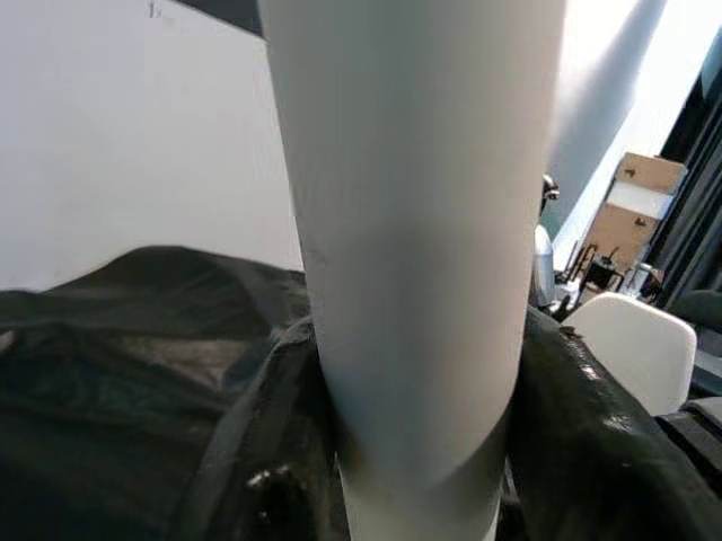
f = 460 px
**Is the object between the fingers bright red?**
No, it's white.

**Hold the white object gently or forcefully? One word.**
Gently

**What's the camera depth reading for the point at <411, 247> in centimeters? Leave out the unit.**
5.6

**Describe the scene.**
A large, smooth white cylinder or cup-like object fills the middle of the view, held between two dark, shiny gripper fingers. Dark, wrinkled material lies on the left in front of a pale surface. On the right, the tilted background shows a white rounded panel, brown boxes and dark curtain-like folds.

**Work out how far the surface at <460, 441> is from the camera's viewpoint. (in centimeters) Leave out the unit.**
6.8

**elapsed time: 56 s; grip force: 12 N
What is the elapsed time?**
The elapsed time is 56 s.

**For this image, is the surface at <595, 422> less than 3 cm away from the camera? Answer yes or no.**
no

